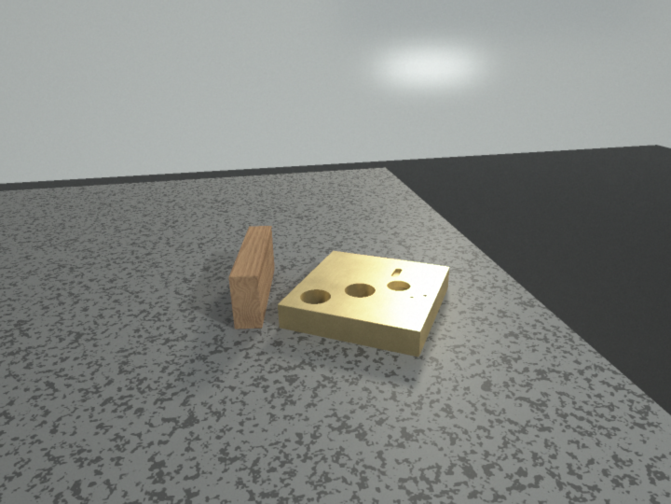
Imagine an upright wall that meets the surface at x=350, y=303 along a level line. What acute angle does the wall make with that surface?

90°.

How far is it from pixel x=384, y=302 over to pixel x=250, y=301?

0.151 m.

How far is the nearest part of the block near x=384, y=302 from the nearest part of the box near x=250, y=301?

0.020 m.

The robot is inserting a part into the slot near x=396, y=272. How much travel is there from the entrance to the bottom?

0.005 m.

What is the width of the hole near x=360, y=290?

0.037 m.

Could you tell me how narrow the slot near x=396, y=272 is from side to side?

0.010 m.

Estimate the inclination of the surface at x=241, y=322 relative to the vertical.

0°.

